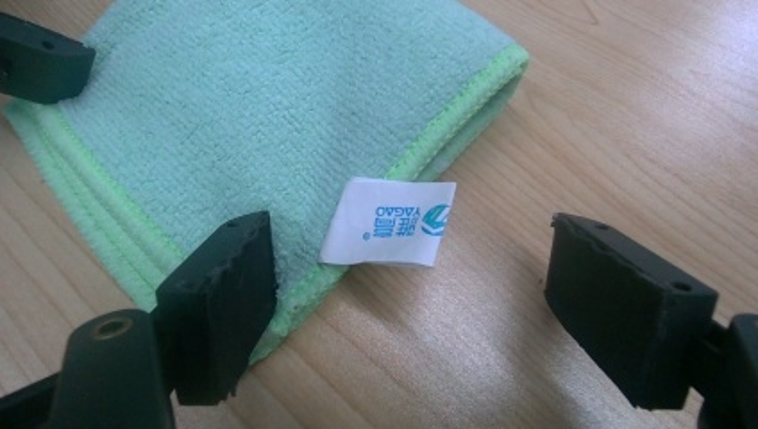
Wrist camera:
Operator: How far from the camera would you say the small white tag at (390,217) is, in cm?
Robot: About 8 centimetres.
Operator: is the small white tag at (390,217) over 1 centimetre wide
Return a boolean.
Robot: True
